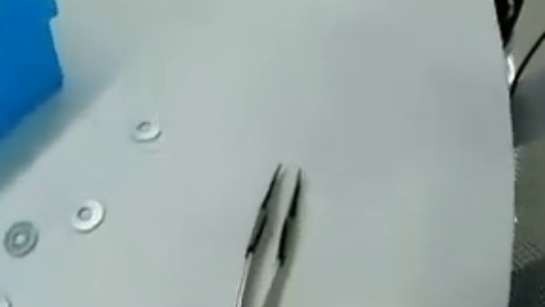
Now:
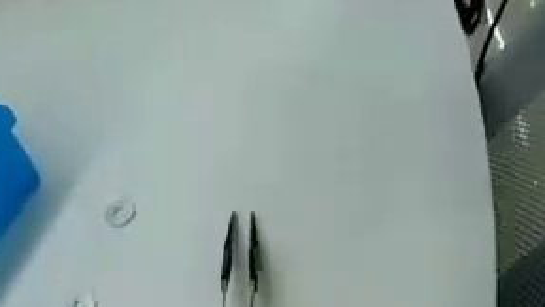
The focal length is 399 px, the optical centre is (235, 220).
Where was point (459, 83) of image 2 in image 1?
[492, 84]
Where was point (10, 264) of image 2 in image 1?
[13, 162]
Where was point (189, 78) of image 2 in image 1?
[236, 18]
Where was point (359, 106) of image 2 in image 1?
[400, 83]
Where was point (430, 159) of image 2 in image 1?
[462, 148]
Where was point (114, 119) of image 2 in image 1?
[152, 40]
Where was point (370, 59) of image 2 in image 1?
[415, 45]
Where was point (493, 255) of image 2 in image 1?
[508, 252]
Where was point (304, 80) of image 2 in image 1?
[351, 47]
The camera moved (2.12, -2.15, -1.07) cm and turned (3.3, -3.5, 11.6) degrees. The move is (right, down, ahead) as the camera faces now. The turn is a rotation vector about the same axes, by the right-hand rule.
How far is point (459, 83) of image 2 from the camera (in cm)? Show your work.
Same point in image 1: (492, 84)
Lens distortion: too large to triangulate
Depth by eye ≈ 23.8 cm
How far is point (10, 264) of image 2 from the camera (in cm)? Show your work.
Same point in image 1: (13, 162)
Lens distortion: too large to triangulate
Depth by eye ≈ 19.5 cm
